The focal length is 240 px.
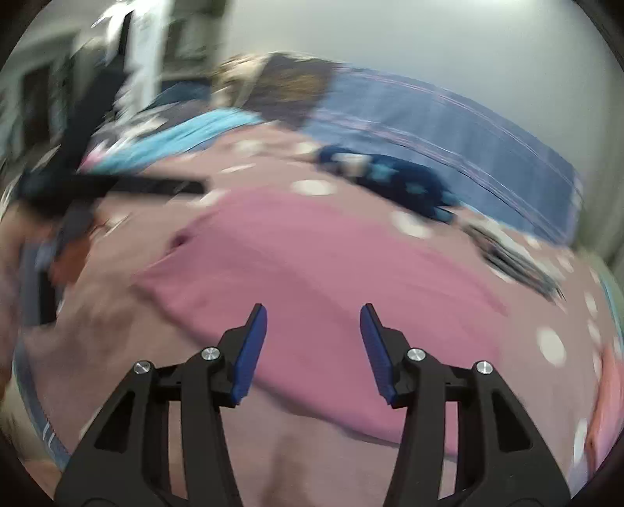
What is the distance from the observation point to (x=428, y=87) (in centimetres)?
87.0

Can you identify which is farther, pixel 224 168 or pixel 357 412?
pixel 224 168

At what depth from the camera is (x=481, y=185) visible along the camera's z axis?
810 millimetres

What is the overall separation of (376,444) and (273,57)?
1.60 m

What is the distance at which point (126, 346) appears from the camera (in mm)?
149

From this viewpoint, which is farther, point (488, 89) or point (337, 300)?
point (488, 89)

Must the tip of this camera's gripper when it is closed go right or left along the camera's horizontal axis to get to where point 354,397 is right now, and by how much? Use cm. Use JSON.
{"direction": "right", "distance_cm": 3.2}

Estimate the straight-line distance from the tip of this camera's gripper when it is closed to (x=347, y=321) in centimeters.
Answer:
10.4

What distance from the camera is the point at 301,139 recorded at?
2.505 feet

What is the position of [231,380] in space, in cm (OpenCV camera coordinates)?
(-2.4, 4.0, 6.1)

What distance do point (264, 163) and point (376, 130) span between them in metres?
0.66

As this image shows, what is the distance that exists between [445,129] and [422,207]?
2.393 feet

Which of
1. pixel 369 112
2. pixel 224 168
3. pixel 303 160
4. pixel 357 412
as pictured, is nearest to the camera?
pixel 357 412

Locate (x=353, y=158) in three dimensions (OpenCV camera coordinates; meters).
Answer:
(0.094, -0.206, 0.526)

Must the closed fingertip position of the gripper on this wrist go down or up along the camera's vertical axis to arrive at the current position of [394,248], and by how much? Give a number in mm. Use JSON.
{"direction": "up", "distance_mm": 35}

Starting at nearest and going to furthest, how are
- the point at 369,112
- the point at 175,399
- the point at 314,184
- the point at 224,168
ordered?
the point at 175,399
the point at 314,184
the point at 224,168
the point at 369,112

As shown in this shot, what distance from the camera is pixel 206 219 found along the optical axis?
291 millimetres

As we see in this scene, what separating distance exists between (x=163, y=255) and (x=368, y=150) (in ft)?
3.03

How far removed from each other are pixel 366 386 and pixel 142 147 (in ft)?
2.39

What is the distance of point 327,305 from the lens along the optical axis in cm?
23.4

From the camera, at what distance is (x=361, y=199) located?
44.5 cm

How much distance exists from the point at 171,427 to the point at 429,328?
0.26 meters

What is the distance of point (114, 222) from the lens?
28.1cm

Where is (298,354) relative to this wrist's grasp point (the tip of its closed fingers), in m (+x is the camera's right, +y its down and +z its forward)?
(-0.013, 0.053, 0.058)

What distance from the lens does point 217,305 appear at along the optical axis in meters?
0.21

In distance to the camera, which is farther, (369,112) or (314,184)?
(369,112)

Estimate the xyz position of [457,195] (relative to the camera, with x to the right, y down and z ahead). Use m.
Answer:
(0.592, -0.211, 0.834)
